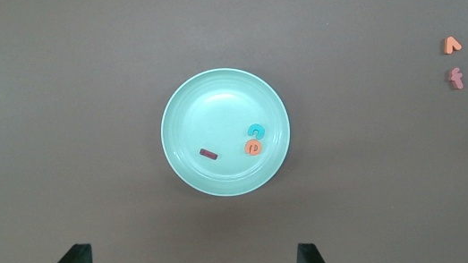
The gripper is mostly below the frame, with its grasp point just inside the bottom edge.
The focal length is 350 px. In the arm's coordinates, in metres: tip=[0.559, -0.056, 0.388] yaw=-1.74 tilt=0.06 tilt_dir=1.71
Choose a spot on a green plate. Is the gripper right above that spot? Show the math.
Green plate: at (224, 109)
Where the gripper would land: (224, 133)
Offset right in the picture ≈ 0.000 m
Offset up in the picture ≈ 0.037 m
Picture right, in the arm's axes = (cos(yaw), sin(yaw)) = (cos(-1.74), sin(-1.74)) = (-0.168, -0.986)
Picture up, in the arm's axes = (-sin(yaw), cos(yaw)) = (0.986, -0.168)
Move = offset right × picture right + offset up × picture up = 0.000 × (-0.168, -0.986) + 0.037 × (0.986, -0.168) = (0.036, -0.006) m
Target = tip + move = (0.559, -0.056) + (0.036, -0.006) = (0.595, -0.062) m
Length of the move = √(0.036² + (-0.006)²) = 0.036 m
Lined up (within 0.02 m)? 0.036 ≥ 0.02, so no
